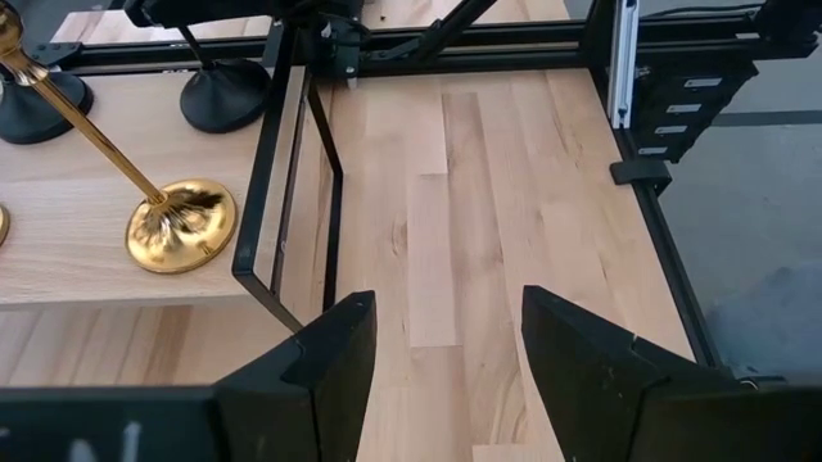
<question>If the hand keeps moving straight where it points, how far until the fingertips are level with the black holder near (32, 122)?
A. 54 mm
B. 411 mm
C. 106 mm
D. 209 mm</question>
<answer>D</answer>
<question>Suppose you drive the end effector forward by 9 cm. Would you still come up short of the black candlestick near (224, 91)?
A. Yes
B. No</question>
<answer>A</answer>
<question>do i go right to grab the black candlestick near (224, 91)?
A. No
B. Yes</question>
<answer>A</answer>
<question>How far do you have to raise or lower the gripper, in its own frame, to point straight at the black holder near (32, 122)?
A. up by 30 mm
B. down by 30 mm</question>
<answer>A</answer>
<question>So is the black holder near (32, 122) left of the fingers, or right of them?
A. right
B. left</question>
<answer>B</answer>
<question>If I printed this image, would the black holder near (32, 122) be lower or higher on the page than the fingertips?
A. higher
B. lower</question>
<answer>A</answer>
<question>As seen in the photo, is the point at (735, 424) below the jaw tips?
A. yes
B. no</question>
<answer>A</answer>
